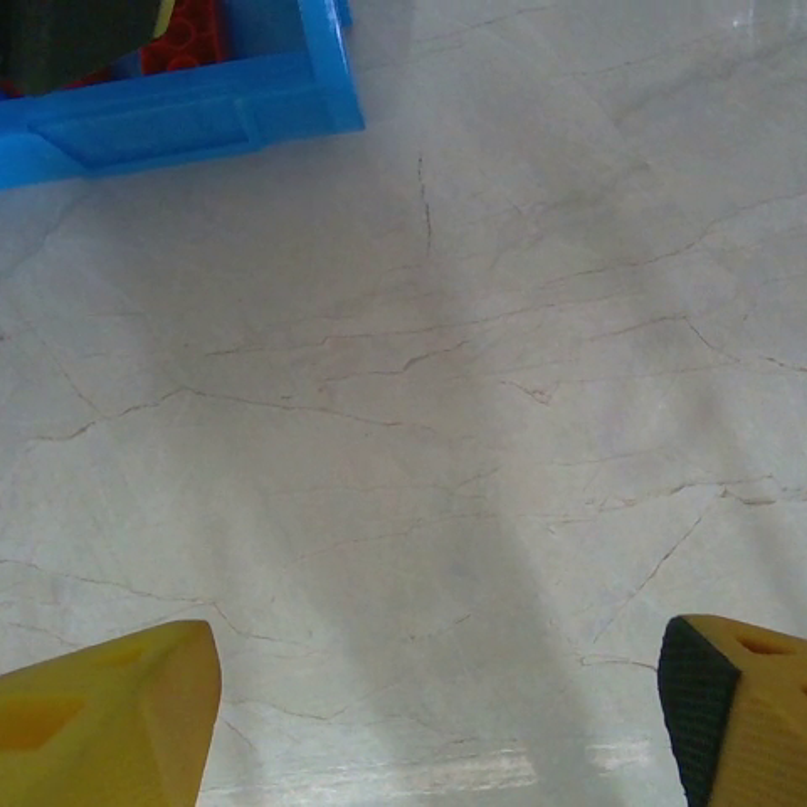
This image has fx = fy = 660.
Operator: up or down, end-effector frame, gripper line to the blue tray @ (x=286, y=88), how far
Robot: up by 71 mm
Operator: If I wanted my jaws lined up with the blue tray @ (x=286, y=88), how far would I slide sideways?
Robot: left by 51 mm
Operator: Ignoring left-right and up-down, how far ahead of the fingers along the gripper's pointing direction is the blue tray @ (x=286, y=88)?
Robot: about 180 mm
